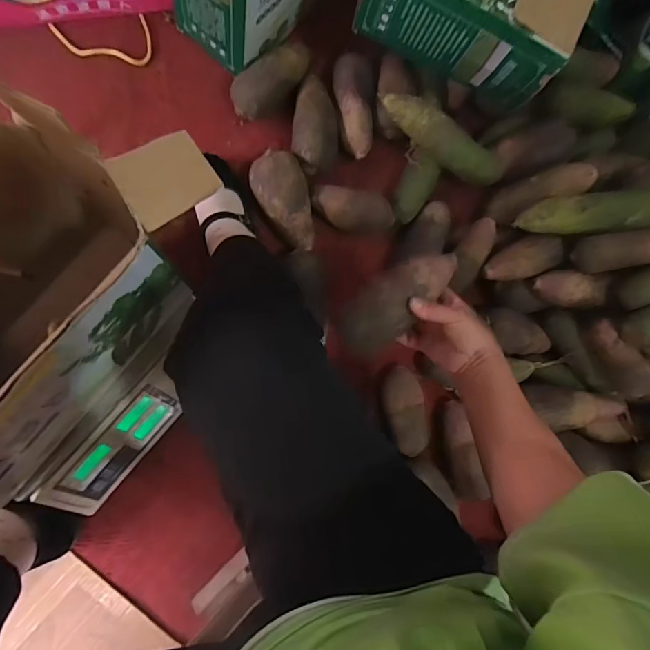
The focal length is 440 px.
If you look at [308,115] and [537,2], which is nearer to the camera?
[537,2]

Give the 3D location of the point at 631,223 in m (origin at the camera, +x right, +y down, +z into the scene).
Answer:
(0.461, -0.152, 0.659)

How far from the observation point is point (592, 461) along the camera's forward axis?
0.712m

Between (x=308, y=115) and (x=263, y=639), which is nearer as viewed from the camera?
(x=263, y=639)

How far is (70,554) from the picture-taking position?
652 millimetres

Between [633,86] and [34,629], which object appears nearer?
[34,629]

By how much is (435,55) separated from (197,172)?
0.443 metres

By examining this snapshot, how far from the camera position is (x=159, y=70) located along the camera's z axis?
0.709 metres

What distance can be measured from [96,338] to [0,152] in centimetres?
16.8

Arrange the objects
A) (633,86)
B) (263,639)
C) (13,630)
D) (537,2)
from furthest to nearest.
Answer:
(633,86) → (13,630) → (537,2) → (263,639)

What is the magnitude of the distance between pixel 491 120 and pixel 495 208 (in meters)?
0.174

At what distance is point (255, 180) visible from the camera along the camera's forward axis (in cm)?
68.4

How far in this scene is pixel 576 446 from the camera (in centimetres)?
72.8

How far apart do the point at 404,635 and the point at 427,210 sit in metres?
0.625

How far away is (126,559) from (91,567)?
48 millimetres

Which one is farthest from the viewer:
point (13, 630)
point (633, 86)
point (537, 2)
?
point (633, 86)

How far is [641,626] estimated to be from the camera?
0.640ft

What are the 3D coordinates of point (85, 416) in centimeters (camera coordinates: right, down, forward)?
(-30.4, 11.6, 55.5)

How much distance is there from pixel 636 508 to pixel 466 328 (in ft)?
0.782

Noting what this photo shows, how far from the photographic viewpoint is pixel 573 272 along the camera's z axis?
69.6cm

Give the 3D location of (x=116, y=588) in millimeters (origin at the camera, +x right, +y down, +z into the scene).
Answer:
(-311, 394, 655)

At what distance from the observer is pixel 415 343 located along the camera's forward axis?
564 mm

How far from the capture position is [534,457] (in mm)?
390
